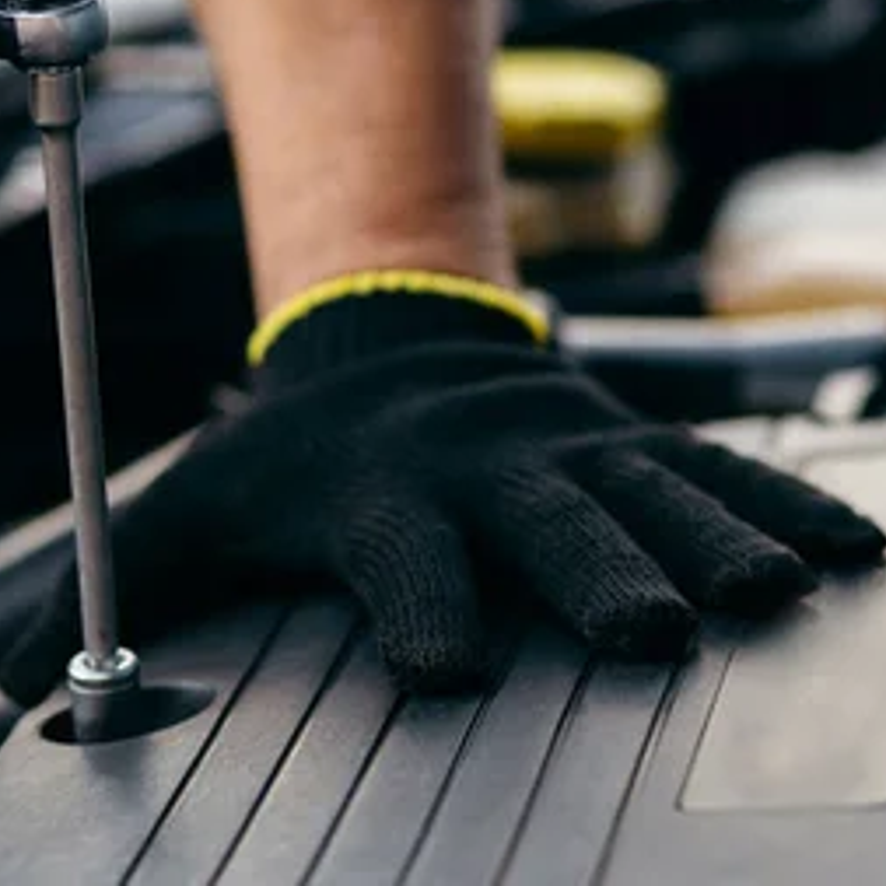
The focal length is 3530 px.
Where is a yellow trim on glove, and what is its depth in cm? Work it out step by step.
Position in the image: (393, 288)
Edges: (257, 327), (537, 309)
Apparent span = sqrt((537 - 257)^2 + (327 - 309)^2) = 281 px
Actual span ≈ 7.6 cm
Distance = focal length * actual span / apparent span = 3530 * 7.6 / 281 = 95.5 cm
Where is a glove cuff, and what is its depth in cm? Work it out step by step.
Position in the image: (390, 320)
Edges: (250, 337), (544, 313)
Apparent span = sqrt((544 - 250)^2 + (337 - 313)^2) = 295 px
Actual span ≈ 8.0 cm
Distance = focal length * actual span / apparent span = 3530 * 8.0 / 295 = 95.7 cm
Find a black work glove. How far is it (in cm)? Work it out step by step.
Position in the image: (457, 506)
Edges: (120, 513), (877, 527)
Apparent span = sqrt((877 - 120)^2 + (527 - 513)^2) = 757 px
Actual span ≈ 19.1 cm
Distance = focal length * actual span / apparent span = 3530 * 19.1 / 757 = 89.1 cm
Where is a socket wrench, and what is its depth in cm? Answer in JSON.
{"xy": [54, 113], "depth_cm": 80.6}
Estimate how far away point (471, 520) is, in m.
0.876
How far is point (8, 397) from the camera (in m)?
1.263
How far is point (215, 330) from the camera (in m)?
1.321
